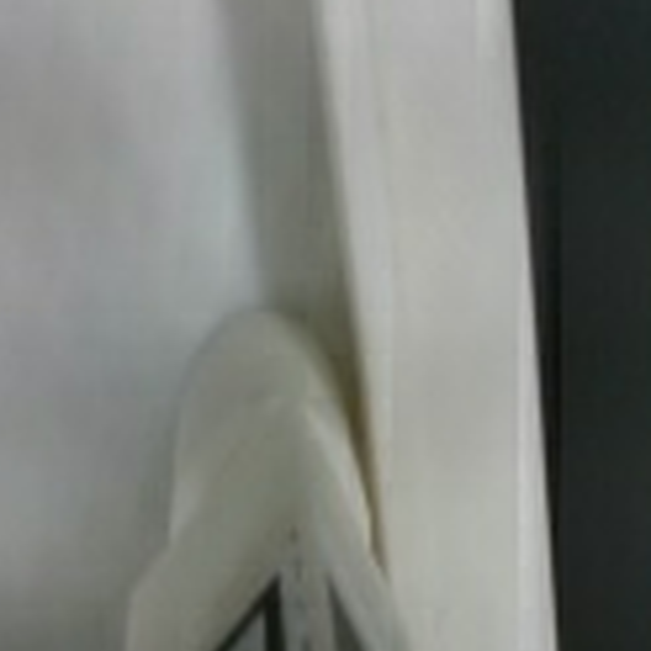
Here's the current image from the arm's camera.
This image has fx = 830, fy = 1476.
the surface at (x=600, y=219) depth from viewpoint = 161 millimetres
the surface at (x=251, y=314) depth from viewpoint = 155 millimetres
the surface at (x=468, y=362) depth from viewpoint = 132 millimetres
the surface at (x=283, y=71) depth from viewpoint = 148 millimetres
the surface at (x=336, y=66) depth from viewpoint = 122 millimetres
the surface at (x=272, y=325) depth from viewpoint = 153 millimetres
